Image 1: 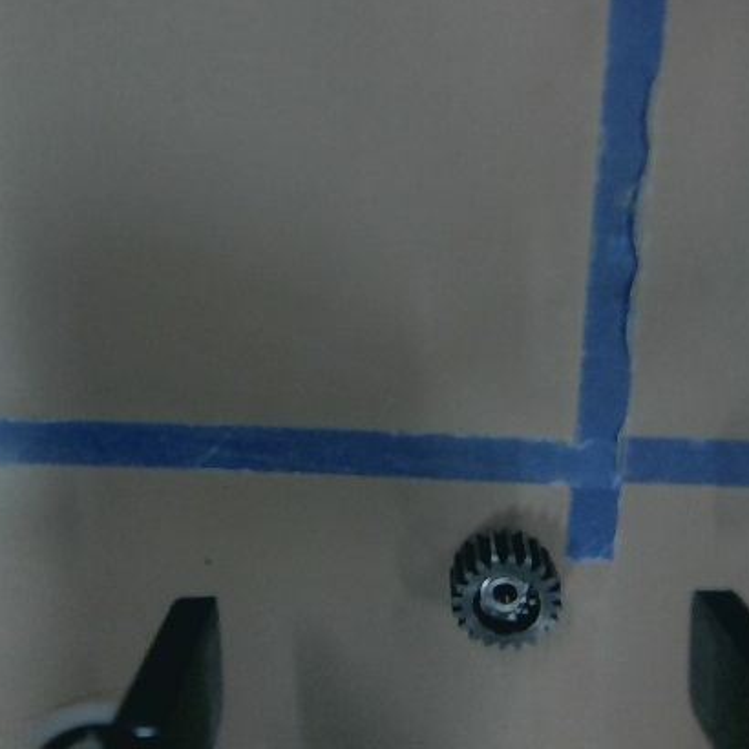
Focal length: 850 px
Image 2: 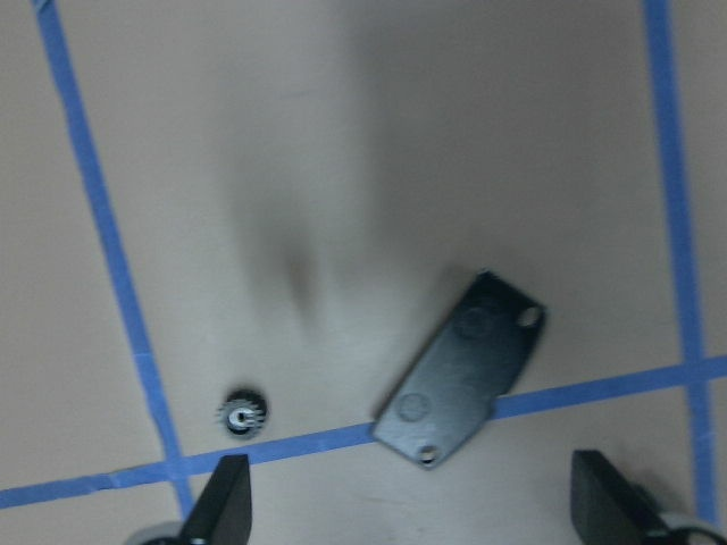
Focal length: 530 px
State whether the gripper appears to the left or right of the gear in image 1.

Left

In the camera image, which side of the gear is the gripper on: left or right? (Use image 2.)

Right

